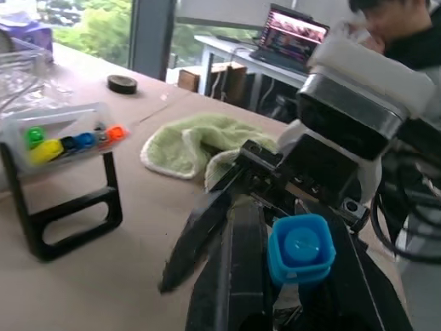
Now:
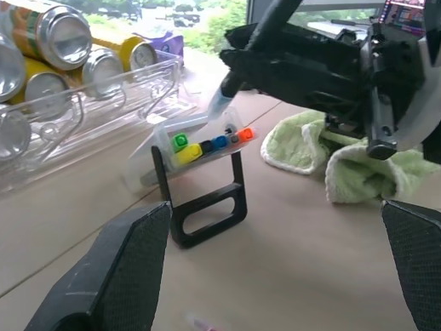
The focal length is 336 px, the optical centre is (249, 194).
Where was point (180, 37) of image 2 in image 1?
[49, 30]
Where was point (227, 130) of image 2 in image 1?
[97, 129]
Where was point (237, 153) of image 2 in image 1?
[109, 154]
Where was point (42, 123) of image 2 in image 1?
out of view
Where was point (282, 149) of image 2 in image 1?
[163, 154]
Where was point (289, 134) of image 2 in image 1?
[170, 139]
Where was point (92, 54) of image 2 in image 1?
out of view
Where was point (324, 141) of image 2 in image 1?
[206, 147]
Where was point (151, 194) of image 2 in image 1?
[4, 202]
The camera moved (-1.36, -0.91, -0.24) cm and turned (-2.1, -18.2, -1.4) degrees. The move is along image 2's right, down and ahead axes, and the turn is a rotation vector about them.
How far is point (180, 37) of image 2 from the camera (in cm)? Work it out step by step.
Match in image 1: (49, 30)
Lens distortion: small
With the camera's turn undone = (49, 30) rotated by (2.1, 18.2, 1.4) degrees = (176, 32)
Disparity in y = 32 − 37 = -5 px, too small to triangulate
Estimated depth ≈ 58.5 cm
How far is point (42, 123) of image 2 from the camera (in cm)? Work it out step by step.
Match in image 1: out of view, so can't triangulate
Estimated depth ≈ 33.7 cm
